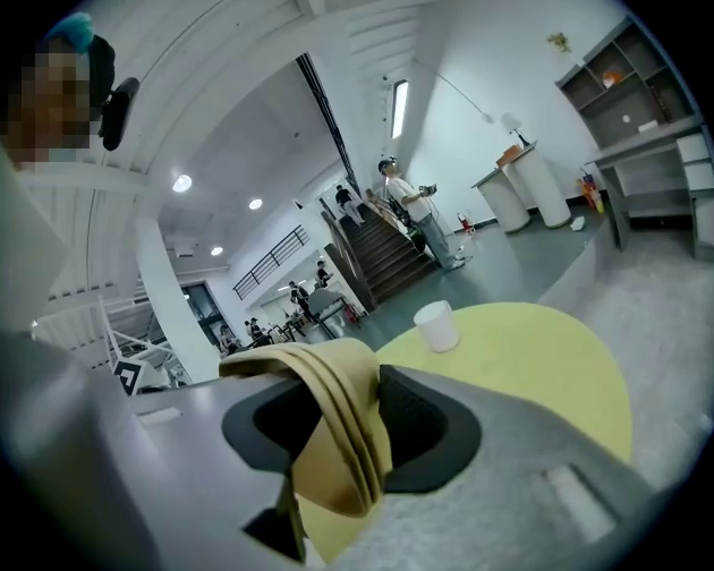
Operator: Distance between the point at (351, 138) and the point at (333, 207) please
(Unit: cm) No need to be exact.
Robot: approximately 480 cm
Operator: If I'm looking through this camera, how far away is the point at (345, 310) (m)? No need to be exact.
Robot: approximately 2.83 m
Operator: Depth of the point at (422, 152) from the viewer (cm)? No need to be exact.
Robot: approximately 282 cm
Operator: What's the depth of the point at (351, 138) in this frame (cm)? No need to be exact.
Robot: approximately 223 cm
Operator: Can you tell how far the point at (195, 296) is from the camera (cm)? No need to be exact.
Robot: approximately 557 cm
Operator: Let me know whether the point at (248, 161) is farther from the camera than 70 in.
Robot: yes
